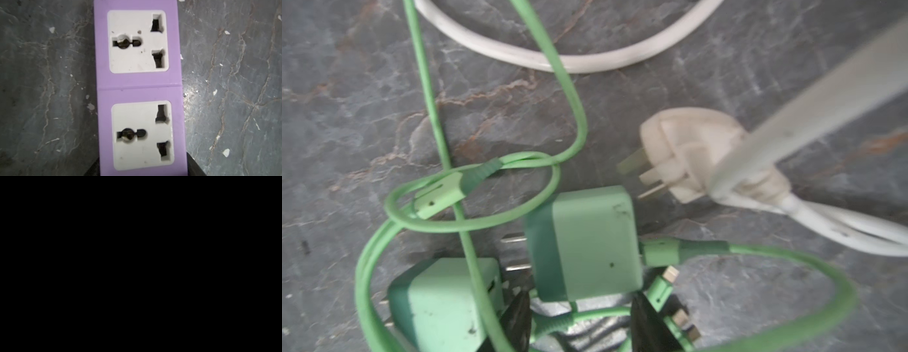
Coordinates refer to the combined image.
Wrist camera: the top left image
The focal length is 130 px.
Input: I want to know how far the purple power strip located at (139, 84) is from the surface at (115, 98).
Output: Taking depth into account, the purple power strip located at (139, 84) and the surface at (115, 98) are 0.6 inches apart.
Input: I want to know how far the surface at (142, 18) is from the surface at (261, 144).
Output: Taking depth into account, the surface at (142, 18) and the surface at (261, 144) are 6.5 inches apart.
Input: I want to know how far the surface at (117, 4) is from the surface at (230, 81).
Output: Taking depth into account, the surface at (117, 4) and the surface at (230, 81) are 4.8 inches apart.
